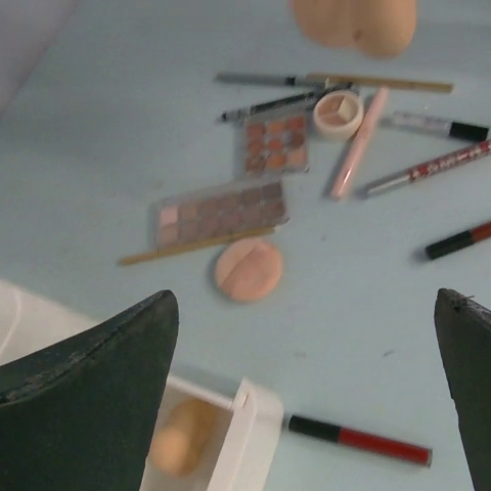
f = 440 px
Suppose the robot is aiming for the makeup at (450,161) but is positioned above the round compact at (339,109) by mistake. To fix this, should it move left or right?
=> right
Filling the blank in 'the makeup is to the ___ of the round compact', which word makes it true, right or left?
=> right
